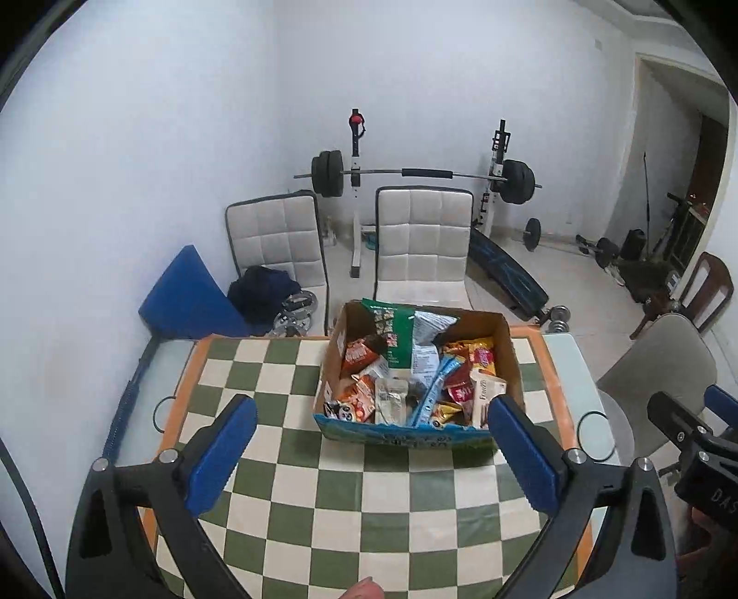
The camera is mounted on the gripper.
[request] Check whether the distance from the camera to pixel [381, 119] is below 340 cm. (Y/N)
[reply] Y
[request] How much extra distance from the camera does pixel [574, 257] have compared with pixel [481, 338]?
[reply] 157.4 cm
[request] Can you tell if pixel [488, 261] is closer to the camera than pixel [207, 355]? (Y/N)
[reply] N
